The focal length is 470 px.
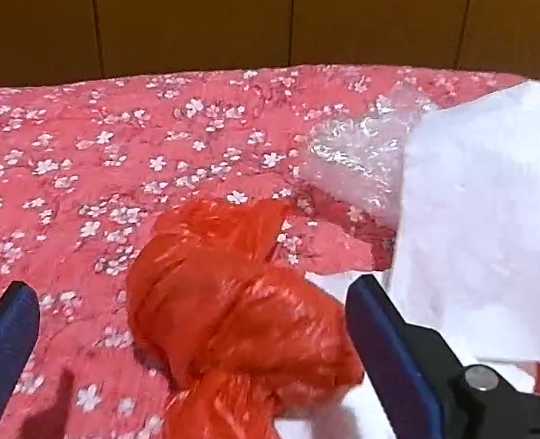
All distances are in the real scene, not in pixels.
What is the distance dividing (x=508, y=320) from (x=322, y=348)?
0.262 feet

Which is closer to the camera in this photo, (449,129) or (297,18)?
(449,129)

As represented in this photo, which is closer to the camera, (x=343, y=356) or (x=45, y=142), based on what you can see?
(x=343, y=356)

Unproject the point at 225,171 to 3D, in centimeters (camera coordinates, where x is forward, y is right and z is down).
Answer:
(25.5, -2.4, -2.6)

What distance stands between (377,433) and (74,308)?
0.129 meters

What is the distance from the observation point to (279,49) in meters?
0.899

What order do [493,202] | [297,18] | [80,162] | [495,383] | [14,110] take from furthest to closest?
[297,18] > [14,110] > [80,162] > [493,202] > [495,383]

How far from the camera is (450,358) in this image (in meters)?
0.088

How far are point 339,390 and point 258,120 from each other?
0.193 metres

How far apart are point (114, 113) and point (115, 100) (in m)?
0.015

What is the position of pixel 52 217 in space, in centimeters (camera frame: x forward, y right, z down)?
(22.0, -10.9, 0.1)

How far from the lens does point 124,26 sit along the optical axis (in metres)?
0.829

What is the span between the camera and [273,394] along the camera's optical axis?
0.446 feet

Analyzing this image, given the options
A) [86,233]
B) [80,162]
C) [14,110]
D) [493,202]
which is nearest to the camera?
[493,202]

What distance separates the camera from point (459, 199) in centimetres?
17.4

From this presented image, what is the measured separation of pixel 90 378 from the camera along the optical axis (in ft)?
0.528

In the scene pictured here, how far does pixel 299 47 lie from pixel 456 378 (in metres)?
0.897

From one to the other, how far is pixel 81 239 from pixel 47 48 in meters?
0.809

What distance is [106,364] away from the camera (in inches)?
6.56

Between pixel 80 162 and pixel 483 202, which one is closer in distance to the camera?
pixel 483 202

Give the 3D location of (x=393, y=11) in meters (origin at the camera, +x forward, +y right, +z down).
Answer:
(0.857, 0.258, -0.403)

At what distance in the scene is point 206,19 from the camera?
33.04 inches

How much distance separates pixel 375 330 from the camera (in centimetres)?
10.2
